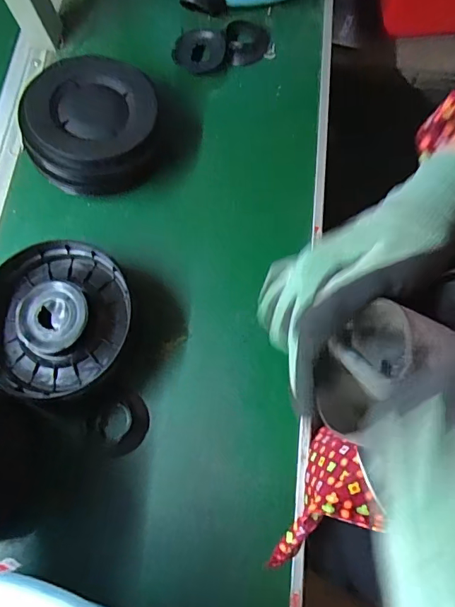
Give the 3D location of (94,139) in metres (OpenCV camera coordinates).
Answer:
(-0.131, -0.162, 0.428)

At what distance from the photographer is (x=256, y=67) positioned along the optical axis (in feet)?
1.710

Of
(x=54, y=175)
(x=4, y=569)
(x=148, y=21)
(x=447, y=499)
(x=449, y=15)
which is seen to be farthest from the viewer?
(x=449, y=15)

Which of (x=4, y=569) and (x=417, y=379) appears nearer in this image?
(x=417, y=379)

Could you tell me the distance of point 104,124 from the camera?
43.2 cm

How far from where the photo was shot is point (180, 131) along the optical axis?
491 mm

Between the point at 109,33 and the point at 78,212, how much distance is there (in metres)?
0.258

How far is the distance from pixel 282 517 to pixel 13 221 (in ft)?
1.308

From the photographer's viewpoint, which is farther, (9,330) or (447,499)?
(9,330)

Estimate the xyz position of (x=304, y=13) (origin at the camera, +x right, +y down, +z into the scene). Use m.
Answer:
(0.096, -0.365, 0.546)

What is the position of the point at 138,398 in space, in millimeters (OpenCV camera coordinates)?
(-82, 88, 403)

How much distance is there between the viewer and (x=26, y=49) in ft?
1.742

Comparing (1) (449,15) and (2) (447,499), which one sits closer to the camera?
(2) (447,499)

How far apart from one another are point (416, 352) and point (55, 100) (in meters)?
0.413

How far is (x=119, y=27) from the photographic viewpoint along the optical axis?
1.778 feet

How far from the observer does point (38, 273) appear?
0.417 metres

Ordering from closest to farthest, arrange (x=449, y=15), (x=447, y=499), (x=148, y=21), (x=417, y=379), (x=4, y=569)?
(x=447, y=499) → (x=417, y=379) → (x=4, y=569) → (x=148, y=21) → (x=449, y=15)

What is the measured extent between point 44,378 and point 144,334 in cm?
9.8

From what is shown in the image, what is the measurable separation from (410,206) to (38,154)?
344mm

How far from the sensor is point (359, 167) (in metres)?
0.781

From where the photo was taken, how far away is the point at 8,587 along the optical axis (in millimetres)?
243

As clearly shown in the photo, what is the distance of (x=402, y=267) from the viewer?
0.762ft

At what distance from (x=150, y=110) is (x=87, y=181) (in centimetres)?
9.3
